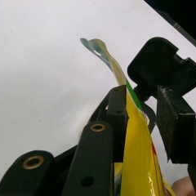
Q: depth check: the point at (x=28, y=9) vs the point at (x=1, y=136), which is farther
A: The point at (x=28, y=9) lies farther out.
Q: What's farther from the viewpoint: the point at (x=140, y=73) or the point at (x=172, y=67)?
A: The point at (x=140, y=73), I'd say.
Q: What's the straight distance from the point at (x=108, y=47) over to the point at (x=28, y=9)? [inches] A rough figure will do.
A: My estimate is 6 inches.
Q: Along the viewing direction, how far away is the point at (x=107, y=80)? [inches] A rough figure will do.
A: About 13 inches from the camera.
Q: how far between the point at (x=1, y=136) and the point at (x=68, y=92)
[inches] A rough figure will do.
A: The distance is about 4 inches.
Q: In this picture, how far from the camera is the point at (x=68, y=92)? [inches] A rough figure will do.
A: Depth: 12 inches.
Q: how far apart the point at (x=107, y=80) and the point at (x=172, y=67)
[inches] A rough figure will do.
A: I get 6 inches.
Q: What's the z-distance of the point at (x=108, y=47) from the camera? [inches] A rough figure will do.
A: Somewhere near 14 inches.
